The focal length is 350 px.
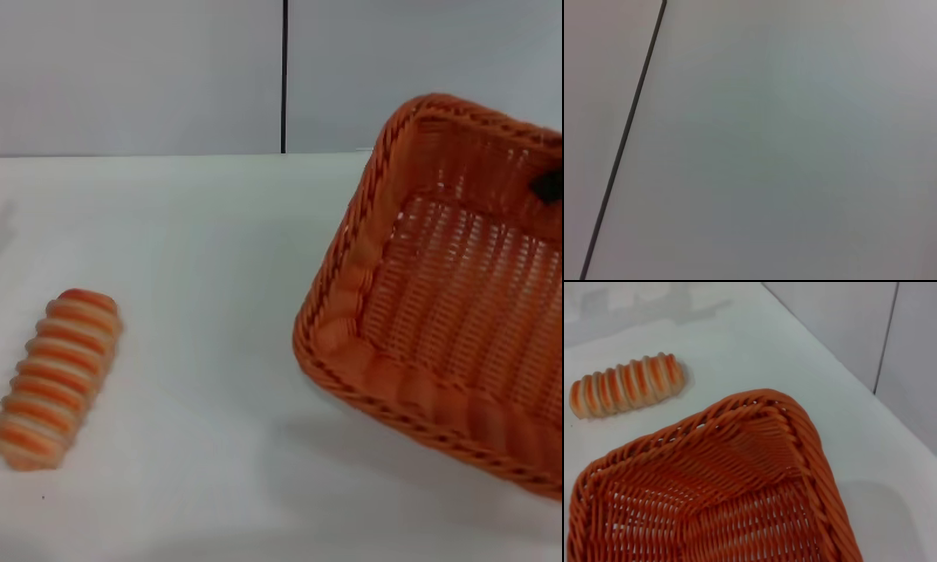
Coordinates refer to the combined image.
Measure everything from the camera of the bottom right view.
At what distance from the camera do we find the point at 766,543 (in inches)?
12.34

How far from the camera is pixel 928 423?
351mm

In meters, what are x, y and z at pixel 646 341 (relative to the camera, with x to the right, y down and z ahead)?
(-0.158, -0.119, 0.516)

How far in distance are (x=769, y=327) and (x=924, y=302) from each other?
23.5 centimetres

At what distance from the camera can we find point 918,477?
0.354 m

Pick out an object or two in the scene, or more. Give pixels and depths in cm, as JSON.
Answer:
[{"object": "basket", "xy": [715, 498], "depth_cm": 34.3}, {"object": "long bread", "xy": [625, 386], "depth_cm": 41.6}]

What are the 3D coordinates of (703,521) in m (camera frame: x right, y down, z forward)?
(-0.049, 0.095, 0.338)

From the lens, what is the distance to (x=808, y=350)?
0.463 m

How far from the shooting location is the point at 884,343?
36.1cm

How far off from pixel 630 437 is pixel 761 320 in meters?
0.240

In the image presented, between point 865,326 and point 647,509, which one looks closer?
point 647,509

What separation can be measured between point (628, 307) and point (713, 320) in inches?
5.83

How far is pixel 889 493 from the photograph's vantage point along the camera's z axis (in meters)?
0.350

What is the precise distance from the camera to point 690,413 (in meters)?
0.436

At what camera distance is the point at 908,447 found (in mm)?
372

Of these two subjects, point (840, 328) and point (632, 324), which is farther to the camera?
point (632, 324)

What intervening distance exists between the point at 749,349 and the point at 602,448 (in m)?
0.225

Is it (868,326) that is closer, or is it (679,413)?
(868,326)
